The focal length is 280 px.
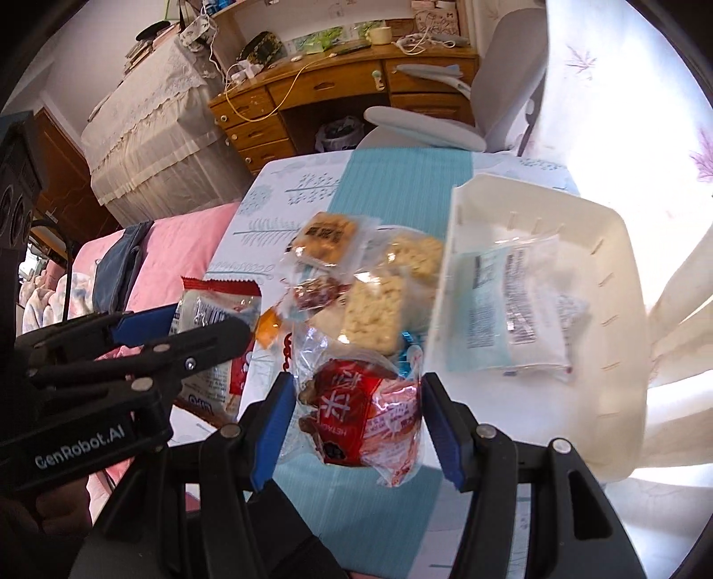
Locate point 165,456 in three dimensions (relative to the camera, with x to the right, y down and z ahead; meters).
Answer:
(-0.058, 0.045, 0.057)

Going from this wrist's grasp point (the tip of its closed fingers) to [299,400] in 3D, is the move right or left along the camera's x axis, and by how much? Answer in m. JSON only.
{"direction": "left", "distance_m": 0.026}

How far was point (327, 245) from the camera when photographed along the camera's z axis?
13.26 inches

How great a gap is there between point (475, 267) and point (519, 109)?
402 millimetres

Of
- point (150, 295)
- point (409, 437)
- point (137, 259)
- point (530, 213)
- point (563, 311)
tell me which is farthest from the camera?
point (137, 259)

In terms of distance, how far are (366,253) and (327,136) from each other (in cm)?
135.2

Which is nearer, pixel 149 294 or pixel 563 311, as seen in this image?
pixel 563 311

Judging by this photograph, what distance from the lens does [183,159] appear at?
1098mm

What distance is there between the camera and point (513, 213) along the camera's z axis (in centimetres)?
30.8

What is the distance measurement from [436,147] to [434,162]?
5.4cm

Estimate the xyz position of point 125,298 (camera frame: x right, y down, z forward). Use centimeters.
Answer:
(-81.3, -3.1, 69.9)

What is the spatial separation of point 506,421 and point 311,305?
26.5cm

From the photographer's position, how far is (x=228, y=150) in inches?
47.22

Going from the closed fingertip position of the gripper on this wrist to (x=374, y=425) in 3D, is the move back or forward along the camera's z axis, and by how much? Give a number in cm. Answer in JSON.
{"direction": "back", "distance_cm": 3.7}

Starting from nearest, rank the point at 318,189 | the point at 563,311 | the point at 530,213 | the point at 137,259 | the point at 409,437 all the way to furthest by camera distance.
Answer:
the point at 409,437 → the point at 563,311 → the point at 530,213 → the point at 318,189 → the point at 137,259

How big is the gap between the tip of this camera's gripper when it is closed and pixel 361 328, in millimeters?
146

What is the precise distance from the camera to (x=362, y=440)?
0.091m

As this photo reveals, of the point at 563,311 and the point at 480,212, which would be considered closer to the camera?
the point at 563,311

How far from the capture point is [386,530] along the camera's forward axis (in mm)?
224

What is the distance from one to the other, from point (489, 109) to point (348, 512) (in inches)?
33.87

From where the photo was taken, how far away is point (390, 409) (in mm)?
94

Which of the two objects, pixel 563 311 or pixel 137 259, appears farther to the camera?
pixel 137 259

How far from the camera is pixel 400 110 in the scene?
1.351 ft

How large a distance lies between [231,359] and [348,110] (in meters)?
1.661

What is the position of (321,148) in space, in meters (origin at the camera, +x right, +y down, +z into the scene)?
(-0.201, -0.872, 1.309)

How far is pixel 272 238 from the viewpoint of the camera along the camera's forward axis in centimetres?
43.0

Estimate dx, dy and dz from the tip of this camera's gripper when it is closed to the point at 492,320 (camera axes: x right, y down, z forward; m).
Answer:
(0.131, -0.024, 0.115)
